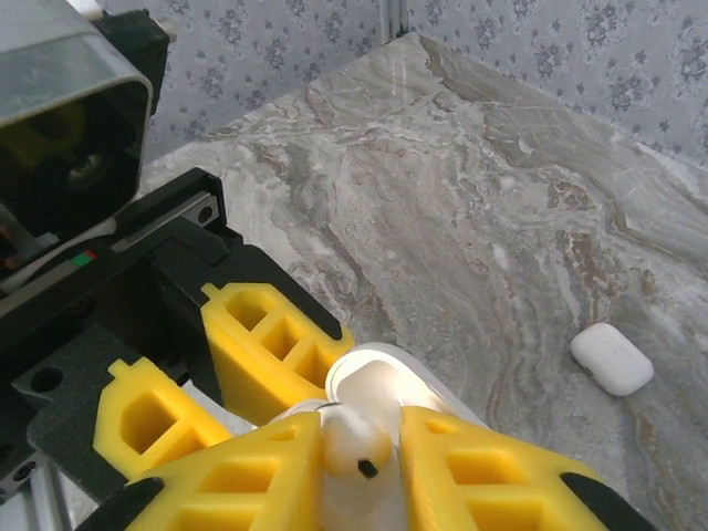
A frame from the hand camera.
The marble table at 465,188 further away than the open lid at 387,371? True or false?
True
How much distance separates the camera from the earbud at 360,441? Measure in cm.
About 8.4 centimeters
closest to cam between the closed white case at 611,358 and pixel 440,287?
The closed white case at 611,358
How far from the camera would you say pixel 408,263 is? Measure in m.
About 0.458 meters
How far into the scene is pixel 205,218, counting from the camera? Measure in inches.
About 5.5 inches
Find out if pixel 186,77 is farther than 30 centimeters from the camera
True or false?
True
